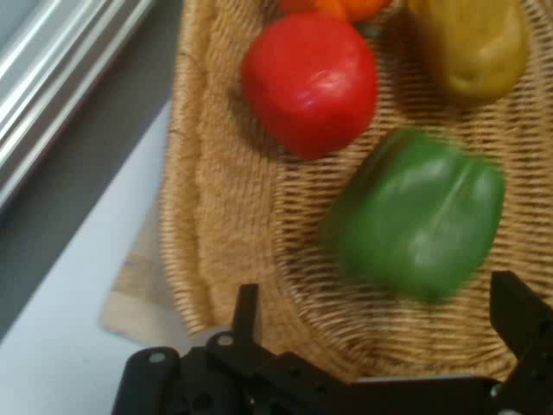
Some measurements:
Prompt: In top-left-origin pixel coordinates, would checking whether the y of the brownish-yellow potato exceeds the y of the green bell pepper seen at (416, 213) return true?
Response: no

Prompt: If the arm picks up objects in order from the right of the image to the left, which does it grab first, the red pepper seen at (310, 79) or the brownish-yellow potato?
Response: the brownish-yellow potato

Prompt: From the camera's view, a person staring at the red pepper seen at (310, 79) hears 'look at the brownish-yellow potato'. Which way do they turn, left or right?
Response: right

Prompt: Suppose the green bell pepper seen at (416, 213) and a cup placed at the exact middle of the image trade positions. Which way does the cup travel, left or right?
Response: right

